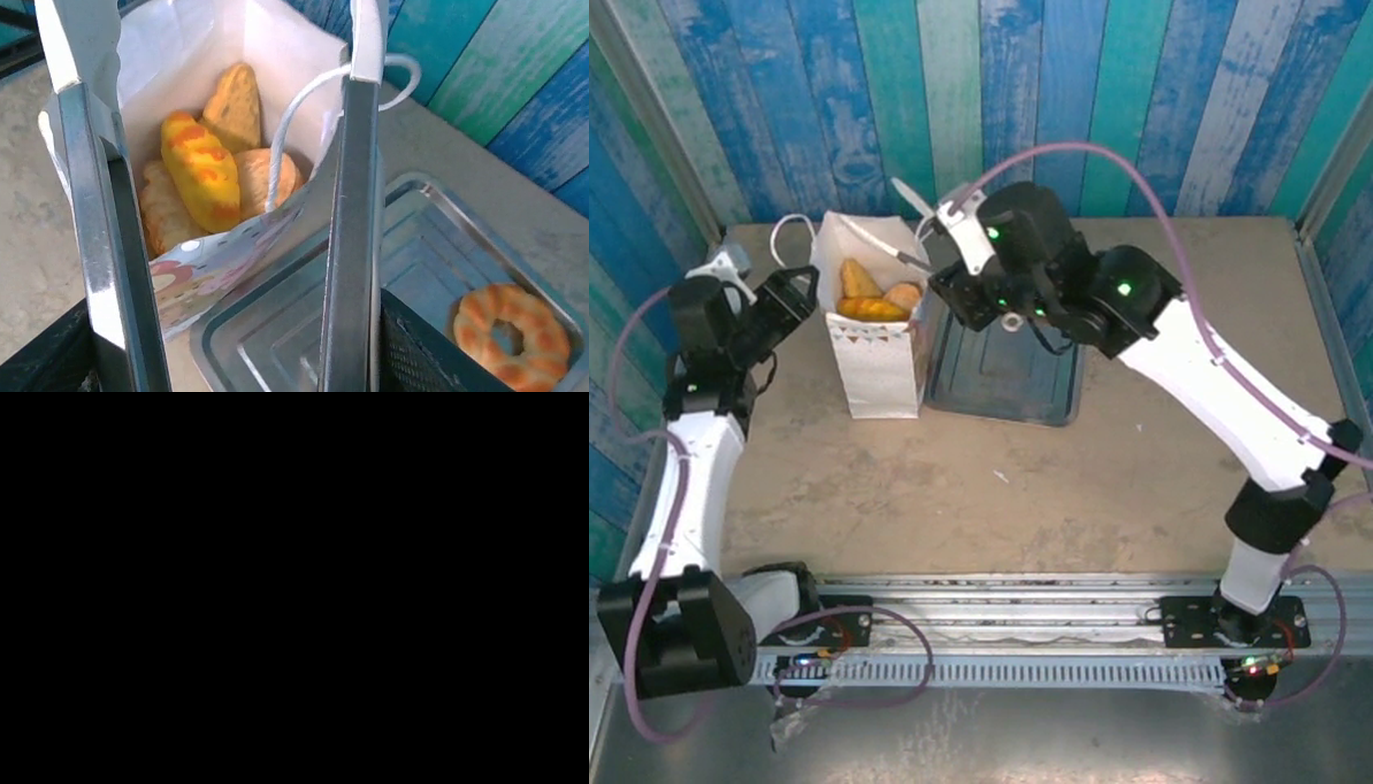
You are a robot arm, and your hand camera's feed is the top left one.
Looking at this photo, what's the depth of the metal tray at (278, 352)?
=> 443 mm
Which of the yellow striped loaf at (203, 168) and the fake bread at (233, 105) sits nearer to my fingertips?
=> the yellow striped loaf
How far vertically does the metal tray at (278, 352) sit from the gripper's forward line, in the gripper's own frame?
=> 301 mm down
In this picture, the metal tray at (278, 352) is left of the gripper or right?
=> right
